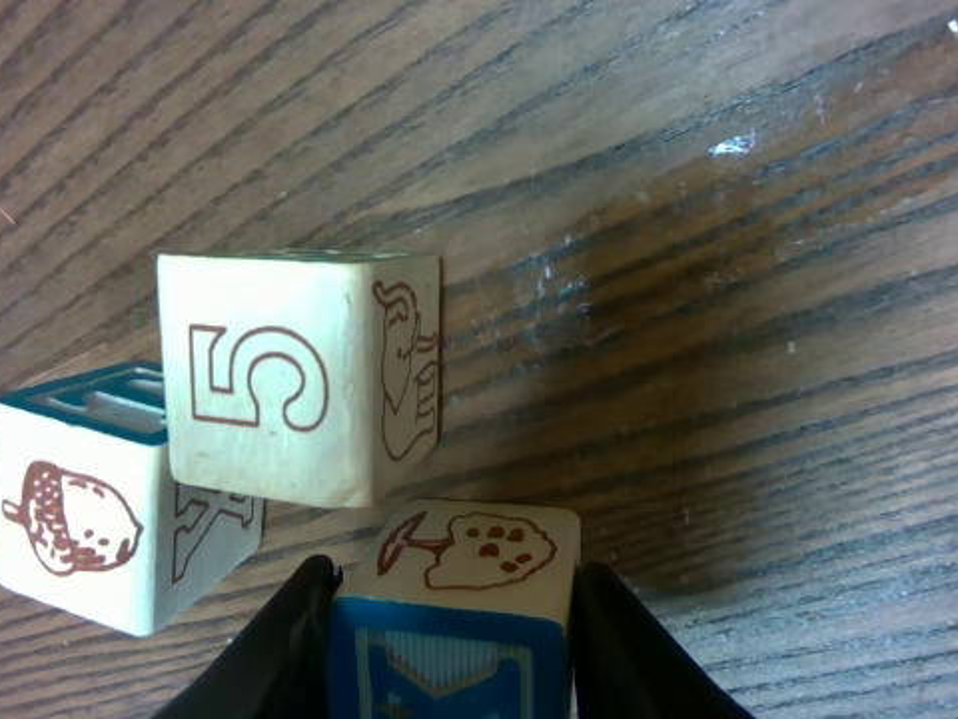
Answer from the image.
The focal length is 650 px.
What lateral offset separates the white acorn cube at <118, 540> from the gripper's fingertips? Just about 5.1 centimetres left.
